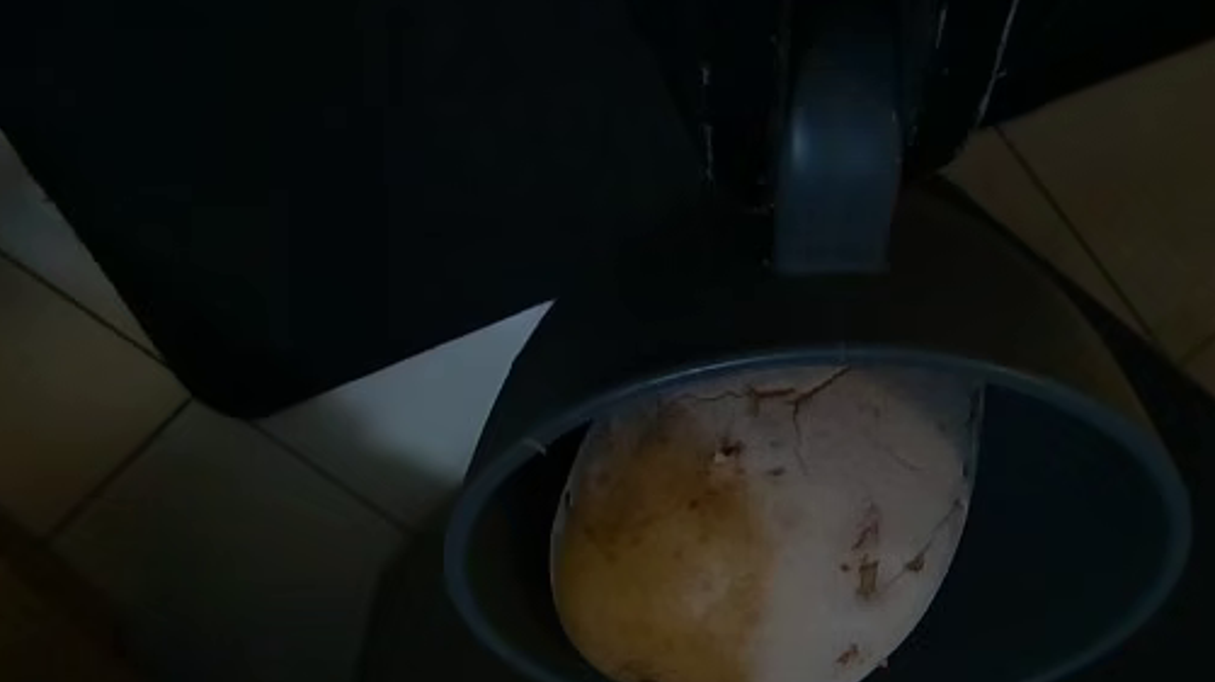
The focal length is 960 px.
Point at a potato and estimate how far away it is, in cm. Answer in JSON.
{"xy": [760, 530], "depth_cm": 10.9}
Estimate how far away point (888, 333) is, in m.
0.084
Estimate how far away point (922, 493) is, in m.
0.120
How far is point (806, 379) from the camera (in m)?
0.108
